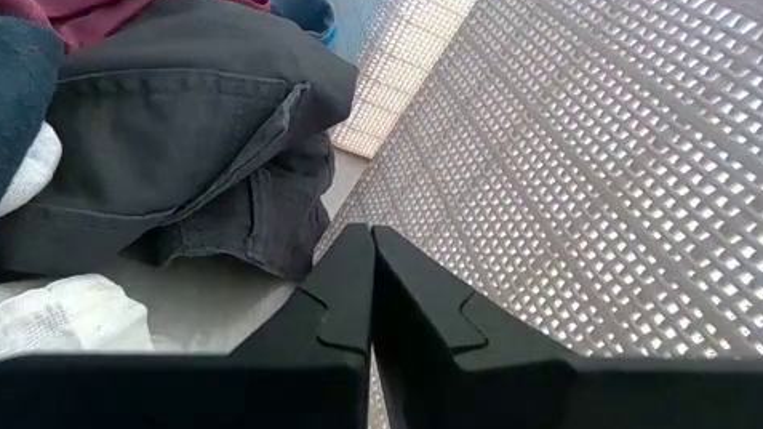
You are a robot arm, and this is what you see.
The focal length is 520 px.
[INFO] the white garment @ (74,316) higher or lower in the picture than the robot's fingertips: lower
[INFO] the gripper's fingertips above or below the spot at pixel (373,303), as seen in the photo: above
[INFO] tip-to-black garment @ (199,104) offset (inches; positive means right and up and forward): (-2.3, 0.2, 4.1)
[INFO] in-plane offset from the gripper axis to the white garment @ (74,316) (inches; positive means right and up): (-3.5, -1.9)
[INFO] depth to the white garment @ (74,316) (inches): 6.5
